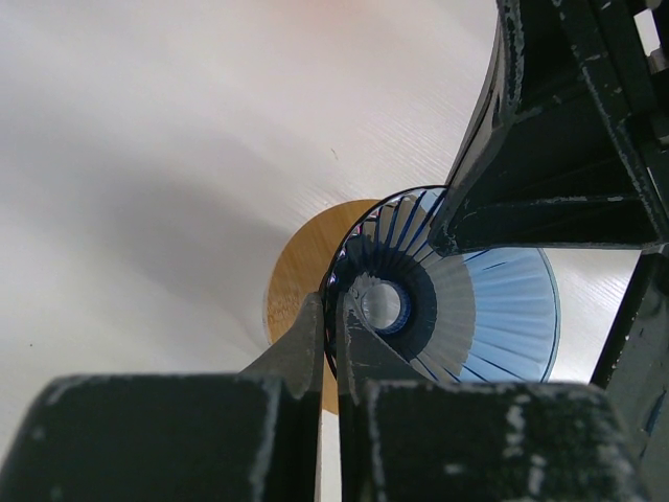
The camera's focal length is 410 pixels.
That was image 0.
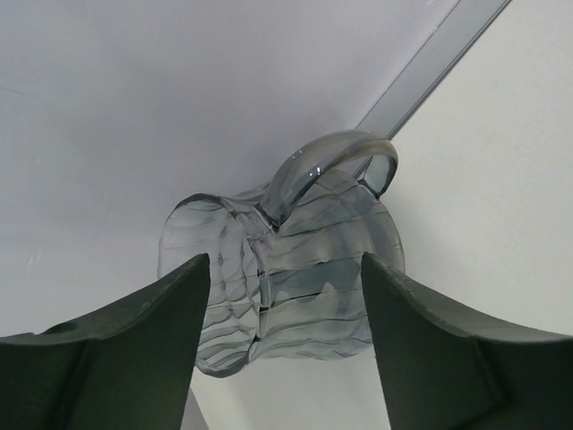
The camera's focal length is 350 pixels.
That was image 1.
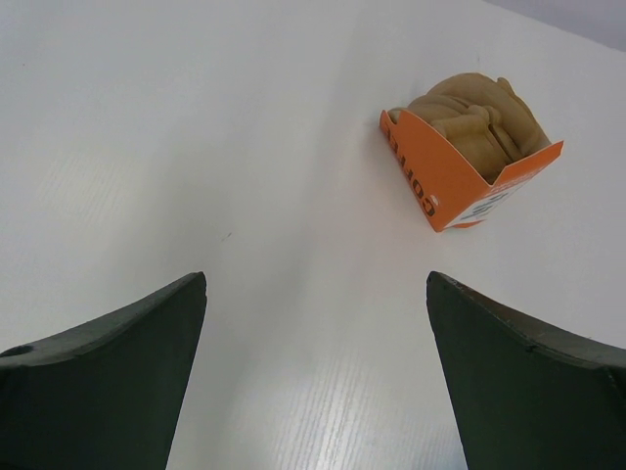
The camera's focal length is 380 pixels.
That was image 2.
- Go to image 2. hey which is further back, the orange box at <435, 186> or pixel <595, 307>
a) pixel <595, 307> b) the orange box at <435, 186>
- a
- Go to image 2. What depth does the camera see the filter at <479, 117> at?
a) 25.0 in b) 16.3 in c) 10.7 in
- c
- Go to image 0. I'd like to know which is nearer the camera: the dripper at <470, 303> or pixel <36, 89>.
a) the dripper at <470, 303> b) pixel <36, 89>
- a
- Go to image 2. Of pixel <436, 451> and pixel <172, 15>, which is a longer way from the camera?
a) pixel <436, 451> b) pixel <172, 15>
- b
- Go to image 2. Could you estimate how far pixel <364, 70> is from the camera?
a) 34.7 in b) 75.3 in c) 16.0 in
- c
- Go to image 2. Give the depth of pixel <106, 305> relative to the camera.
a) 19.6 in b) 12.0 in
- b
